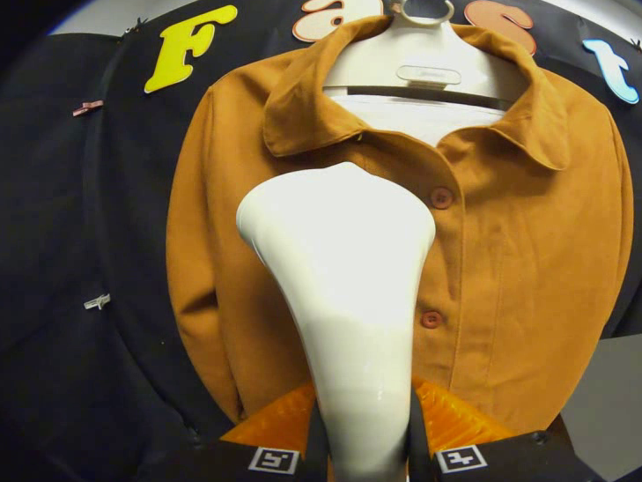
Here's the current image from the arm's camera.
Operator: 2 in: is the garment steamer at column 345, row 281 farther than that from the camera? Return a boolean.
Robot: true
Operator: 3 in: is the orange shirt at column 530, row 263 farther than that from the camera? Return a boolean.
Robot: true
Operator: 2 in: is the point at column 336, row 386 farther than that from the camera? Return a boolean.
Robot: true
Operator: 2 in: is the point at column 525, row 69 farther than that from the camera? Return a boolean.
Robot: true
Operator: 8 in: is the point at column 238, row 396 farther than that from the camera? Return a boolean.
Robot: true
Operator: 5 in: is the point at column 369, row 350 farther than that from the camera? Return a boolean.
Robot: false
